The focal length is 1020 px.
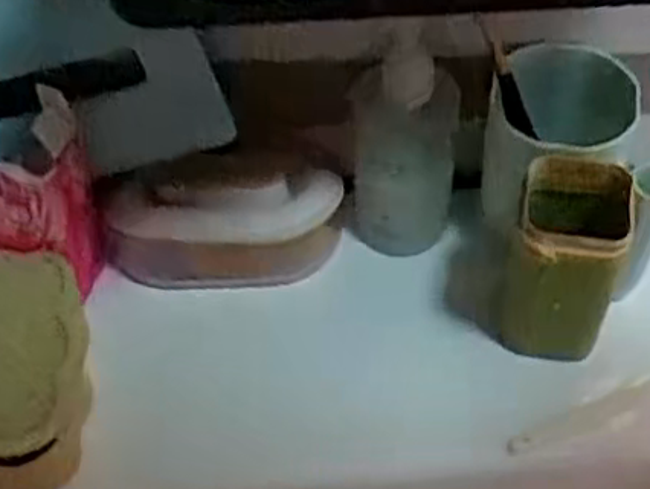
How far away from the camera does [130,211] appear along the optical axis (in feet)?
1.839

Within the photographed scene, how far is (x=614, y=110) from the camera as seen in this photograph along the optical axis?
23.56 inches

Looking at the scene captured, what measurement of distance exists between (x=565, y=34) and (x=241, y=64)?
0.174 meters

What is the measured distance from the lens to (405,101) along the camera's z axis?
56.1cm

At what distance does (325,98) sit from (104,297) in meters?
0.162

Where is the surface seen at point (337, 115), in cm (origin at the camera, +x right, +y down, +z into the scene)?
(0.8, -7.2, 57.0)

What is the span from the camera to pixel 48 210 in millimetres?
540

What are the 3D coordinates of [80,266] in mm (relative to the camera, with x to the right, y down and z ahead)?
(-131, 12, 564)

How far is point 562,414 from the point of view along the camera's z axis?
538 millimetres

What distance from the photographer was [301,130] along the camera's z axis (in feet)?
1.884

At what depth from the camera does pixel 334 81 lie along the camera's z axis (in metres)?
0.555

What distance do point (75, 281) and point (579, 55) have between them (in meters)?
0.301

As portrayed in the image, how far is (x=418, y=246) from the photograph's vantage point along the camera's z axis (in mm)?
624

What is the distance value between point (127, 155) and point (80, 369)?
127mm

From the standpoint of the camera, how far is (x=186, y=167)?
1.918 feet

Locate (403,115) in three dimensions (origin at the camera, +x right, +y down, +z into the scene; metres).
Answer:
(0.044, -0.072, 0.566)

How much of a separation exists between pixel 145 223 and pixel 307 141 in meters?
0.100
